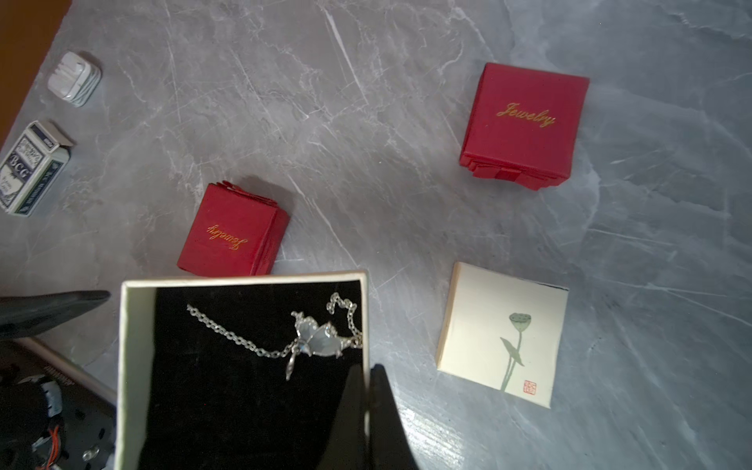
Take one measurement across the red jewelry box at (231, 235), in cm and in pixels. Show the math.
Real size: about 8.8 cm
Edge pixels: (194, 221), (276, 253)
Size in pixels = sqrt((276 - 194)^2 + (253 - 221)^2) = 88 px
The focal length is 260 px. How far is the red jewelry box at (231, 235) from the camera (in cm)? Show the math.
Depth = focal length * real size / size in pixels = 260 * 8.8 / 88 = 26.0 cm
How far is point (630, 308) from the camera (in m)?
0.224
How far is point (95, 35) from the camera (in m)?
0.377
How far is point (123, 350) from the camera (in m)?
0.088
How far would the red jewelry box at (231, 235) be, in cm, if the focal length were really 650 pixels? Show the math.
Depth = focal length * real size / size in pixels = 650 * 8.8 / 88 = 65.0 cm
